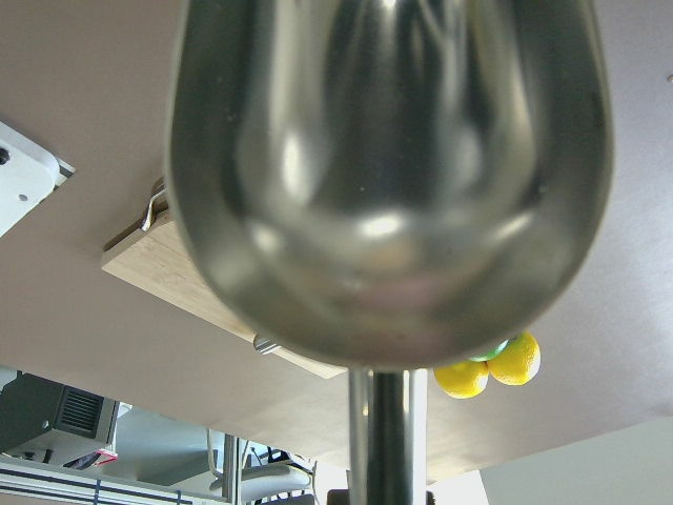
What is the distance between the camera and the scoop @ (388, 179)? Around 81 millimeters
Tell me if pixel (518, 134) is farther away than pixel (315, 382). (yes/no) No
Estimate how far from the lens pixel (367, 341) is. Around 75 millimeters
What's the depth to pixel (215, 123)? Around 86 millimeters
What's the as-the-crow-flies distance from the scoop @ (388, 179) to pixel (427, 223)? Around 10 millimeters
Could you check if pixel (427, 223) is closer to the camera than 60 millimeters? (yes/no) No
